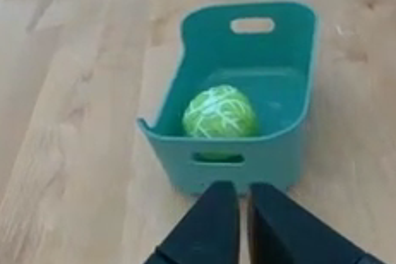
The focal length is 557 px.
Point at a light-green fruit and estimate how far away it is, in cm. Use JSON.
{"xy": [218, 114], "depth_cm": 35.7}
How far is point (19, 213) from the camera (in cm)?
38.0
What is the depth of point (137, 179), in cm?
38.5
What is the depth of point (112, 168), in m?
0.398
